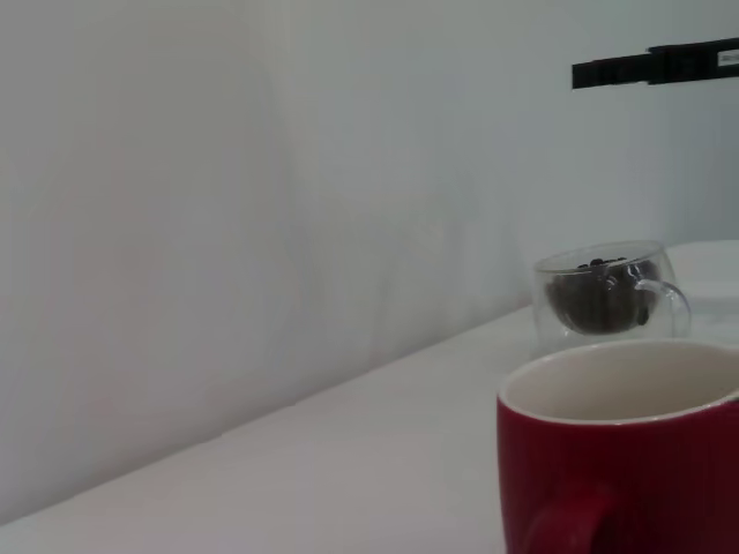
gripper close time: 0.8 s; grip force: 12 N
- The spot at pixel (x=358, y=54) is how far from the red cup near (x=624, y=463)? Measure in m.
- 0.483 m
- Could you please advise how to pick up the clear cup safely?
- Gently, keeping it upright.
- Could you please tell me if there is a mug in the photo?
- Yes, there is.
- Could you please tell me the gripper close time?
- The gripper close time is 0.8 s.
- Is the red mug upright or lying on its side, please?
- It is upright.
- Between the spot at pixel (x=319, y=372) and the red cup near (x=624, y=463), which is at greater depth?
- the spot at pixel (x=319, y=372)
